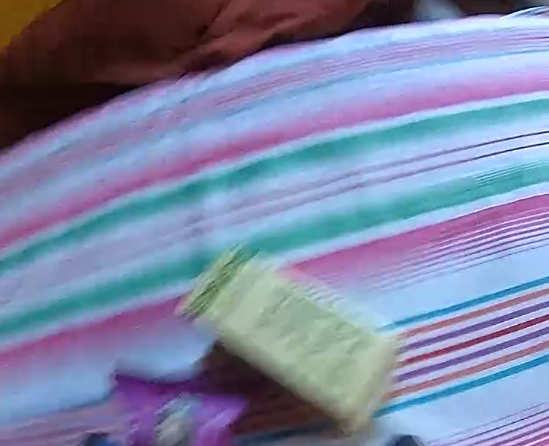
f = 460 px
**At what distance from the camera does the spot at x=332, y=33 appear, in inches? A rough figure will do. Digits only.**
14

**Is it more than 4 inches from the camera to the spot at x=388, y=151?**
Yep.

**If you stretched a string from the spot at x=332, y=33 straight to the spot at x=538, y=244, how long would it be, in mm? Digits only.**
264

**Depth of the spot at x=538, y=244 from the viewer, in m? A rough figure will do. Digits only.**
0.17

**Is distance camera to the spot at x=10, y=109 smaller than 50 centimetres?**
Yep.

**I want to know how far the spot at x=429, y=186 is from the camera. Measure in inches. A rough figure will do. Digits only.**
8

